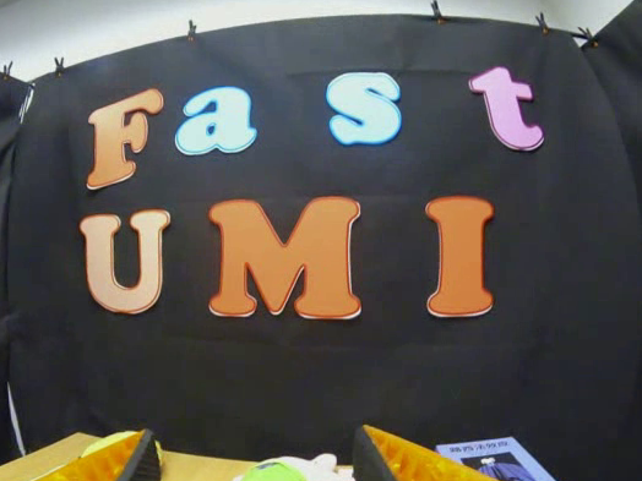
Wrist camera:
Need to know the nearer one: the blue booklet @ <496, 460> or the spot at <17, 346>. Return JSON. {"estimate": "blue booklet @ <496, 460>"}
Please report the distance between the lens and the spot at <561, 260>. In cm, please. Return JSON. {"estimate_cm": 87.6}
In this picture, how far from the camera is the spot at <456, 179>? In cm, please. Return JSON. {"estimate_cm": 94.2}
what depth is the spot at <461, 417> at
In cm, please. Return JSON. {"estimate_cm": 82.7}
Check whether the distance from the camera to the spot at <304, 66> is below 70 cm. Return JSON. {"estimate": false}
